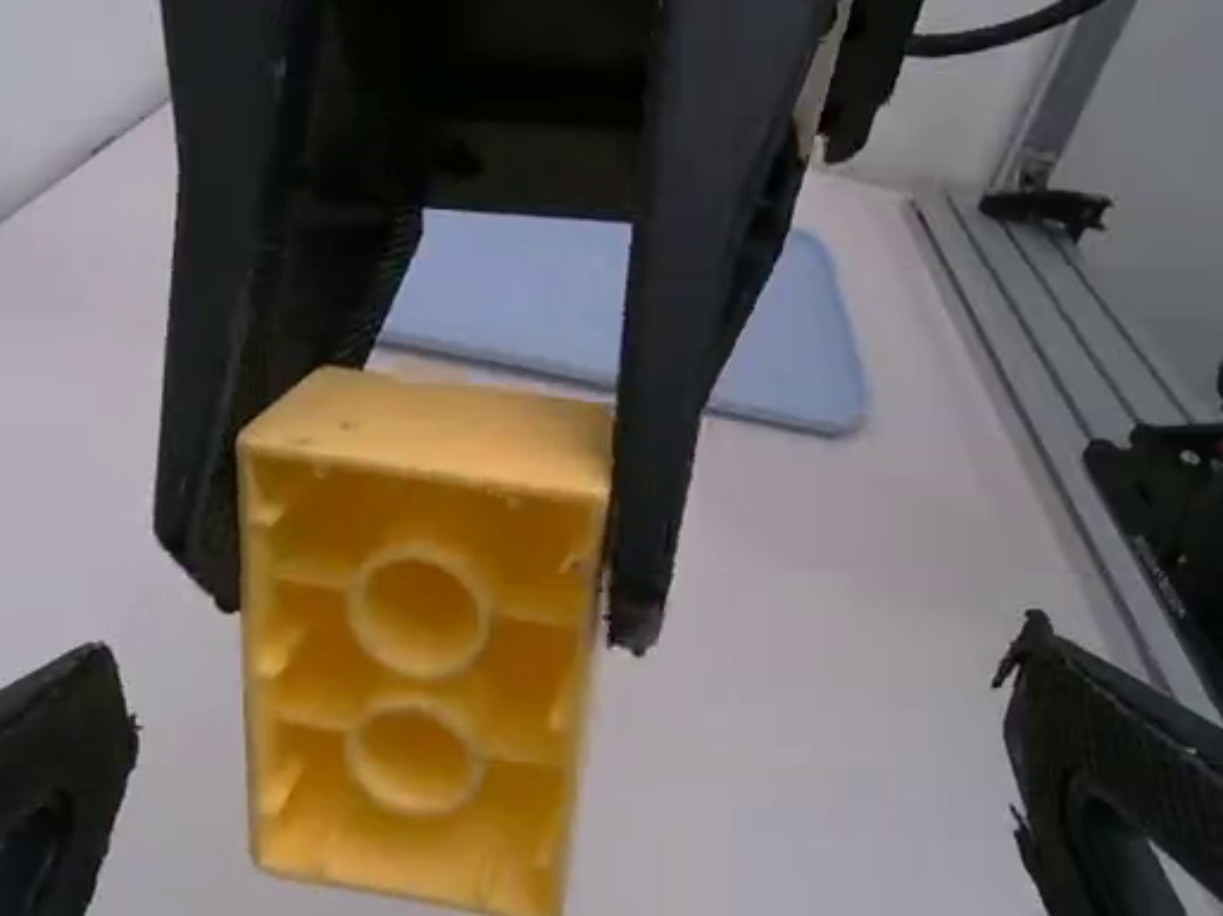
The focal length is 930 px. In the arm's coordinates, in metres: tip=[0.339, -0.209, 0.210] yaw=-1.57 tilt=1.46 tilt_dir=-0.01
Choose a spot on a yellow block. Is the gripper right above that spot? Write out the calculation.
Yellow block: at (424, 645)
Going straight down, the gripper lands at: (569, 691)
Offset right in the picture ≈ -0.014 m
Offset up in the picture ≈ -0.003 m
Picture right, in the arm's axes = (cos(yaw), sin(yaw)) = (cos(-1.57), sin(-1.57)) = (0.001, -1.000)
Picture up, in the arm's axes = (-sin(yaw), cos(yaw)) = (1.000, 0.001)
Move = offset right · picture right + offset up · picture up = -0.014 · (0.001, -1.000) + (-0.003) · (1.000, 0.001) = (-0.003, 0.014) m
New position = tip + move = (0.339, -0.209) + (-0.003, 0.014) = (0.336, -0.195) m
Distance to move = √((-0.003)² + 0.014²) = 0.014 m
Lined up (within 0.02 m)? 0.014 < 0.02, so yes
